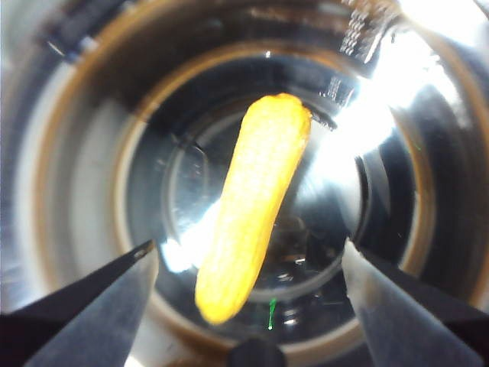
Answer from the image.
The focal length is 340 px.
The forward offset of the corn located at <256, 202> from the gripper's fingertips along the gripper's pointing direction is 5 cm.
